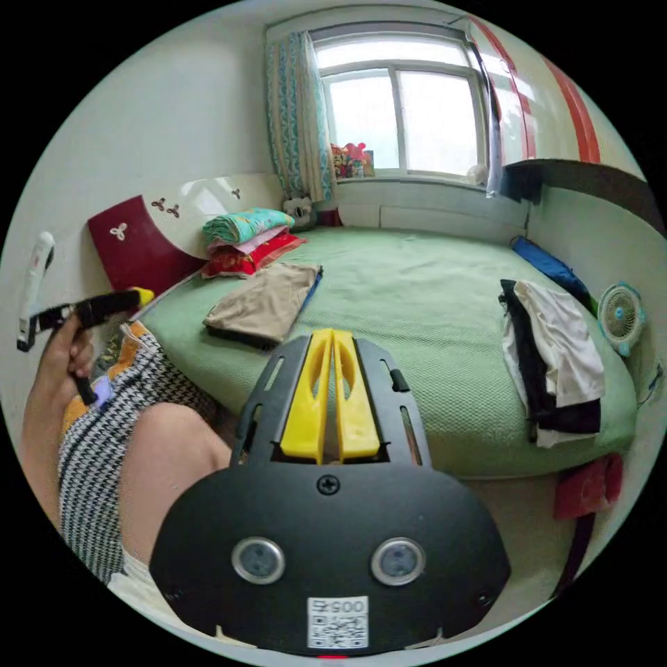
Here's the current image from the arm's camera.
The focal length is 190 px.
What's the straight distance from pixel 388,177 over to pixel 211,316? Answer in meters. That's roughly 1.572 meters.
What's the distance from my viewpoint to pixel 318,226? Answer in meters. It's 1.545 meters away.
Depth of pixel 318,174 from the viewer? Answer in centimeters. Roughly 121.2 centimeters from the viewpoint.
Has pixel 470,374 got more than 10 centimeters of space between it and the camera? yes
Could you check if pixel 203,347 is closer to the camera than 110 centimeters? yes
